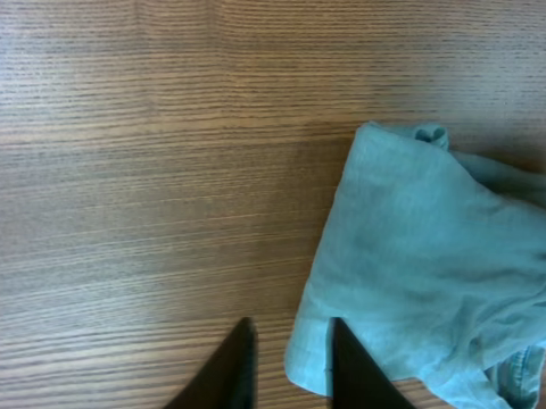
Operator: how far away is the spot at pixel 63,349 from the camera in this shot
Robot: Around 9.8 inches
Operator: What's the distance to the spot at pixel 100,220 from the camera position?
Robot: Around 8.9 inches
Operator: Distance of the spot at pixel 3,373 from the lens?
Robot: Around 9.8 inches
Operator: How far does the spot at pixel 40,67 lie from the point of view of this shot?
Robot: Around 7.7 inches
